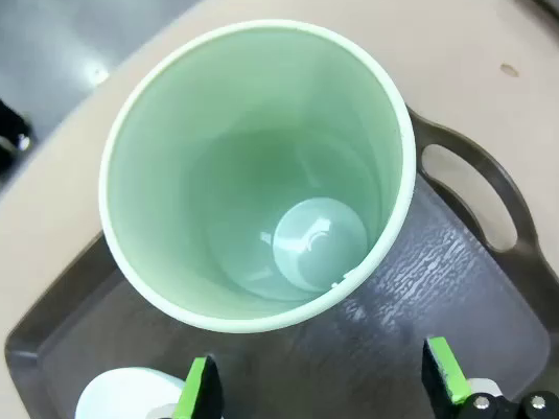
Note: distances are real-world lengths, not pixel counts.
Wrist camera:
direct distance the spot at x=349, y=132–the spot at x=416, y=365: 158 mm
further back: the spot at x=202, y=161 or the spot at x=443, y=130: the spot at x=443, y=130
direct distance the spot at x=202, y=161–the spot at x=484, y=172: 188 mm
nearer the camera, the spot at x=349, y=132 or the spot at x=484, y=172: the spot at x=349, y=132
d(the spot at x=499, y=236, the spot at x=283, y=374): 174 mm
the spot at x=416, y=365 observed depth: 214 mm
the spot at x=499, y=236 depth estimate: 233 mm
